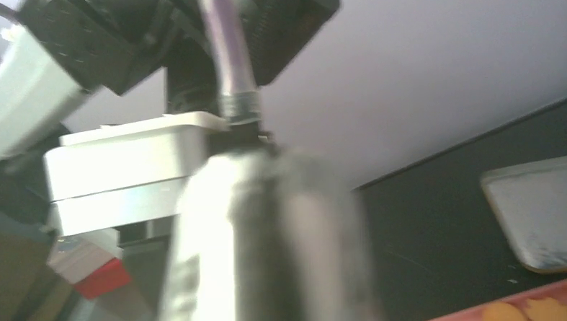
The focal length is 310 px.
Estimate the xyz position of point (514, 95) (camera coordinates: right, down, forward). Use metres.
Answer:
(0.479, -0.135, 0.652)

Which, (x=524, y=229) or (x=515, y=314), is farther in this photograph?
(x=524, y=229)

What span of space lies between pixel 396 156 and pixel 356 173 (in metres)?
0.096

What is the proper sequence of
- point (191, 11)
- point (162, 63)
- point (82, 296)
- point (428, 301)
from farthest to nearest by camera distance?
point (82, 296) > point (428, 301) > point (162, 63) > point (191, 11)

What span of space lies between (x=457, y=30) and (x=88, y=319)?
37.57 inches

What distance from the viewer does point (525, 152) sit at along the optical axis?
0.536m

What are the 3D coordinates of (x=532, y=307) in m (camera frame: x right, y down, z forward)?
(0.270, 0.159, 0.341)

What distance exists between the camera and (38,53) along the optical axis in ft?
0.633

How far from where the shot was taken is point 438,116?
0.660 m

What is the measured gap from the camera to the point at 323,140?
661mm

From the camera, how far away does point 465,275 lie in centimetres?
41.5

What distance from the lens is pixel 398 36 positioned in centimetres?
57.3

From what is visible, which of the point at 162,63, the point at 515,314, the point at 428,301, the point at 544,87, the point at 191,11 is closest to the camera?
the point at 191,11

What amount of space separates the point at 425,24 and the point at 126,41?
0.557 m

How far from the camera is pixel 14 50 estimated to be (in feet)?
0.672

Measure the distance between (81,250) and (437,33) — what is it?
844 millimetres

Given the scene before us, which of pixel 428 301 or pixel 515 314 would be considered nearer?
pixel 515 314

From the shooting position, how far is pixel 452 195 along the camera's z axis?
1.738 feet

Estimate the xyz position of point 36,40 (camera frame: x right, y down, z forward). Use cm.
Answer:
(-14.7, -7.2, 18.1)

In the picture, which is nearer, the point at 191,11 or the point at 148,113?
the point at 191,11

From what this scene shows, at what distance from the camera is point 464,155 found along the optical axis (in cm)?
59.3

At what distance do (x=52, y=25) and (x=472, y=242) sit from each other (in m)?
0.521

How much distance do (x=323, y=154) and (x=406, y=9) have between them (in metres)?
0.311
